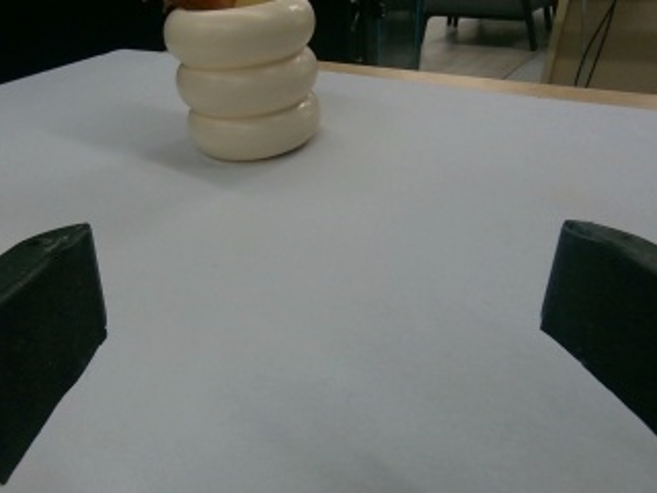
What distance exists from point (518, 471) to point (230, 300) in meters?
0.13

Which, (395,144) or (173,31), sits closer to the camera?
(173,31)

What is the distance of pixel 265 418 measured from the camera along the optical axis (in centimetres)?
15.4

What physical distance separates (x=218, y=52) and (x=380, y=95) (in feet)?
0.63

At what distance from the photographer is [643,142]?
307 mm

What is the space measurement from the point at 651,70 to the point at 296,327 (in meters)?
1.48

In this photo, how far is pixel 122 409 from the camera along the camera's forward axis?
15.8 centimetres

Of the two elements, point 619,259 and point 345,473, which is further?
point 345,473

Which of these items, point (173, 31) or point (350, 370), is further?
point (173, 31)

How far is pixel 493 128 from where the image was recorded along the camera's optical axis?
0.34 m

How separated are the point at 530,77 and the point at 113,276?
2866 mm

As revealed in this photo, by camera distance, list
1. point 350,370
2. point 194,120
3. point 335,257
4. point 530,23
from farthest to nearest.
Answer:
1. point 530,23
2. point 194,120
3. point 335,257
4. point 350,370

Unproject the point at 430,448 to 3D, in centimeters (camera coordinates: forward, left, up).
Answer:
(14.4, -3.2, -6.4)

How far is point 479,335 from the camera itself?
0.18 metres

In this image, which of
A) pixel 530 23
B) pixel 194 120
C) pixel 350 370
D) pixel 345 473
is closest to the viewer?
pixel 345 473

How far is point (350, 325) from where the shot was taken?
0.19 metres

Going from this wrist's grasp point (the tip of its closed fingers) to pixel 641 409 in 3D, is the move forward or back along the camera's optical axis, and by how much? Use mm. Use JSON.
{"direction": "back", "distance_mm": 37}

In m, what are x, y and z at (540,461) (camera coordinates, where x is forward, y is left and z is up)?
(0.140, -0.064, -0.065)

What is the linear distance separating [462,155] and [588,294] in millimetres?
243

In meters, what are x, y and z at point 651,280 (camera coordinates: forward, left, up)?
(0.072, -0.049, -0.005)

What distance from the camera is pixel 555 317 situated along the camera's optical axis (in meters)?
0.09

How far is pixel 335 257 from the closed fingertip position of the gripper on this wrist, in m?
0.11

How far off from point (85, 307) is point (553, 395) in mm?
150

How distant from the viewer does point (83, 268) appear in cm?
8.0

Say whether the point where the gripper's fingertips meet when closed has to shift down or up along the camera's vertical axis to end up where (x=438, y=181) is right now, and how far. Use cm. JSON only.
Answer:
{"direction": "up", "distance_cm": 4.6}

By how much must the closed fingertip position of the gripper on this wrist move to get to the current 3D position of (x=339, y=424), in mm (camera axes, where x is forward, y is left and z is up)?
(39, -4, -54)

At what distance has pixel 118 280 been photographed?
8.59 inches
